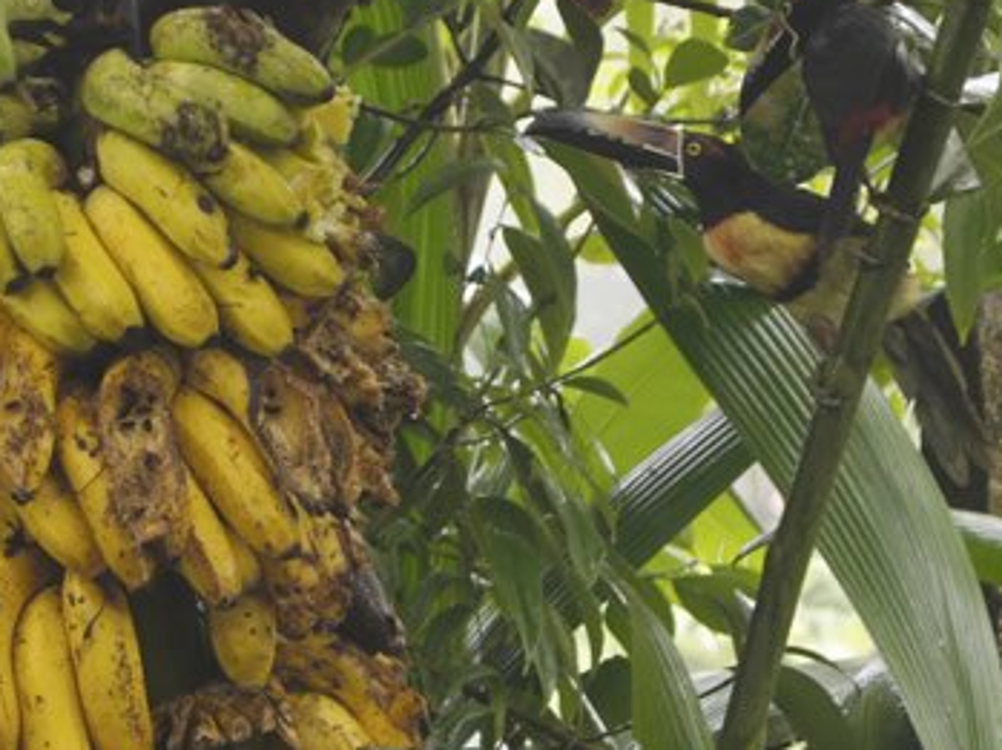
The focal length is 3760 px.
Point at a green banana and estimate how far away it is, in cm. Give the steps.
Pixel: (242, 50)
Endpoints: (156, 21), (331, 84)
Apparent span = sqrt((331 - 156)^2 + (84 - 21)^2) = 186 px
True span: about 11.4 cm
Depth = focal length * true span / apparent span = 3760 * 11.4 / 186 = 230.5 cm
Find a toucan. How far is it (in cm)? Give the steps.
Pixel: (796, 265)
Endpoints: (555, 110), (980, 432)
Apparent span = sqrt((980 - 555)^2 + (432 - 110)^2) = 533 px
True span: about 36.1 cm
Depth = focal length * true span / apparent span = 3760 * 36.1 / 533 = 254.7 cm
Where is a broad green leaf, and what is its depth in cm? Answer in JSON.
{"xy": [862, 507], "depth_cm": 296.9}
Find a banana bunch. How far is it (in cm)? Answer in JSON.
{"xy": [147, 438], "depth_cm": 220.8}
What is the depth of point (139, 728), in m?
2.26
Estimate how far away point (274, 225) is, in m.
2.27
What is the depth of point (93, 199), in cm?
225.4
